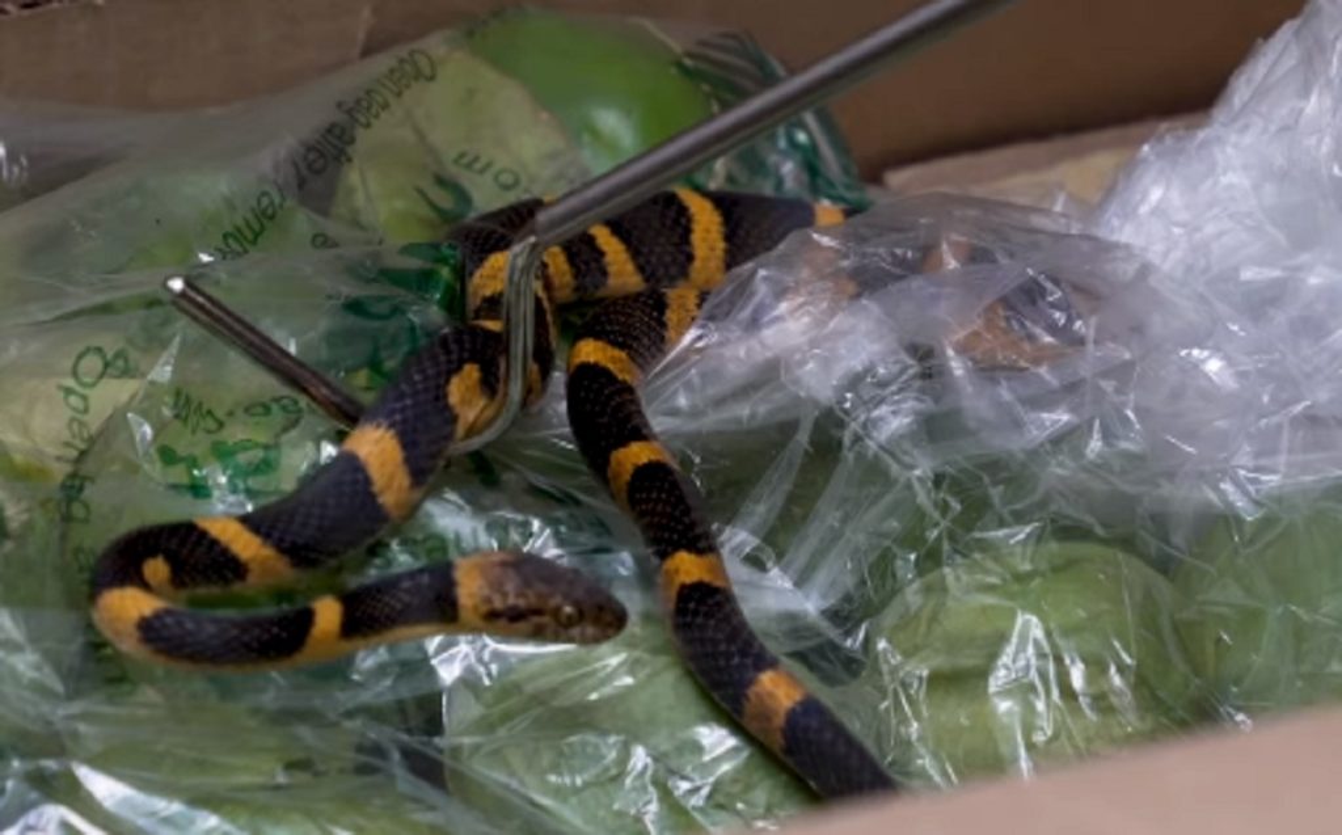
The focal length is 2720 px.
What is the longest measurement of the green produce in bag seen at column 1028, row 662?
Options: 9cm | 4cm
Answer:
9cm
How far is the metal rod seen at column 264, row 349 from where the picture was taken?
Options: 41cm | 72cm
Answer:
72cm
